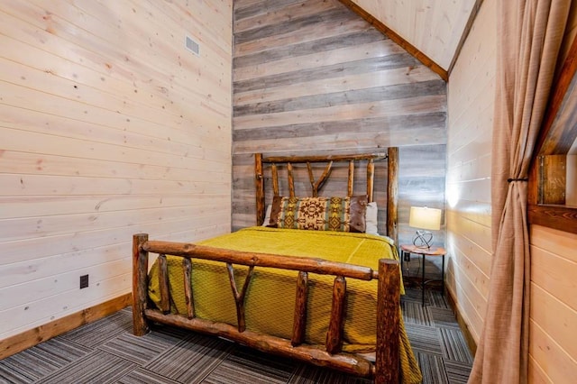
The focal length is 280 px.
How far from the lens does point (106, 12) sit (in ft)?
7.18

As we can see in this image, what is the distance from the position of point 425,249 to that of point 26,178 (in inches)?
119

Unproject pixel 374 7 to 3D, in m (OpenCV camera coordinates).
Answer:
(0.85, -1.82, 2.79)

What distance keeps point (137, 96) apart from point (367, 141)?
2295 millimetres

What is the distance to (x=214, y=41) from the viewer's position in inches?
134

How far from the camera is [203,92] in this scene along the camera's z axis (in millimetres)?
3234

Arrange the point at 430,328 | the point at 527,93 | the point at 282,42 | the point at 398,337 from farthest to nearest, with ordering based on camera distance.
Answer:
the point at 282,42 → the point at 430,328 → the point at 398,337 → the point at 527,93

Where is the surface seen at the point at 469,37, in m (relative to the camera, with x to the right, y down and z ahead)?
(1.32, -1.13, 2.06)

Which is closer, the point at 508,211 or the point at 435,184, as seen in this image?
the point at 508,211

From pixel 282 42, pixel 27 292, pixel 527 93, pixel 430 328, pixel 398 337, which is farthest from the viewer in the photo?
pixel 282 42

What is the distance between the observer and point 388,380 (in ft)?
4.20

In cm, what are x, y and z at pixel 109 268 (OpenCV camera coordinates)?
(-142, 60, 223)

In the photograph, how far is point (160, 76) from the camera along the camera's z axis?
267 centimetres

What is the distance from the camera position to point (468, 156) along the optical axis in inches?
80.2

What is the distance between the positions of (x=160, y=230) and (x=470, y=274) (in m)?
2.59

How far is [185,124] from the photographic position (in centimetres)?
296

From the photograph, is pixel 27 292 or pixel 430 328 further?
pixel 430 328

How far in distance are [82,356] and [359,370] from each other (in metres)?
1.63

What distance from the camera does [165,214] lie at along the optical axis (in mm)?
2736

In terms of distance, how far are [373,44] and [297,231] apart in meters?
2.17

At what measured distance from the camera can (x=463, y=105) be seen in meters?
2.20

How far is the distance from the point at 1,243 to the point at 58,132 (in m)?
0.75

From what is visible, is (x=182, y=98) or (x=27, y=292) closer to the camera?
(x=27, y=292)
